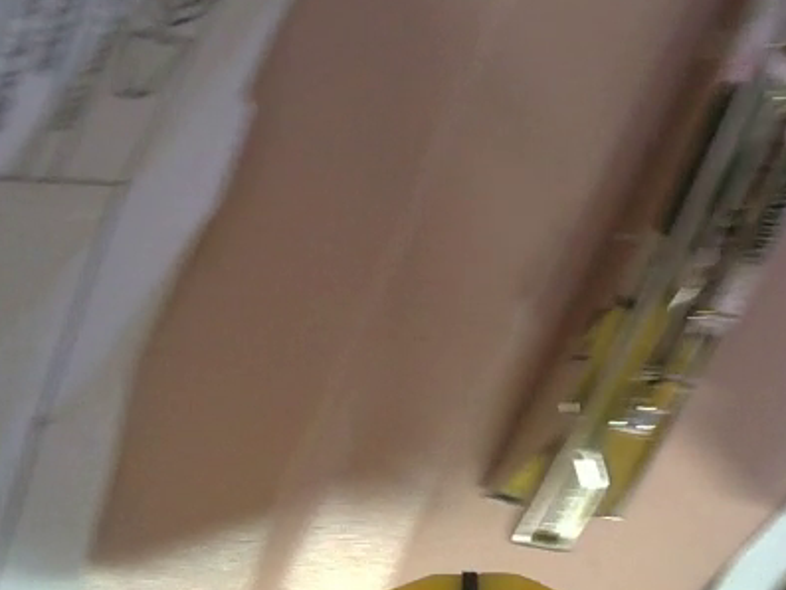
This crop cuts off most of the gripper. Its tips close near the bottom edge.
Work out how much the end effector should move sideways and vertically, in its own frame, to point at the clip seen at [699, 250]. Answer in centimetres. right by 3.2 centimetres, up by 2.8 centimetres
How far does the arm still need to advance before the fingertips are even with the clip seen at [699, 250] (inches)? 1.3 inches
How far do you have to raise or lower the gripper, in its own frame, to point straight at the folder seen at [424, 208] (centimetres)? up by 4.1 centimetres
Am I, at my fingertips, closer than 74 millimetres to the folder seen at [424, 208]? yes
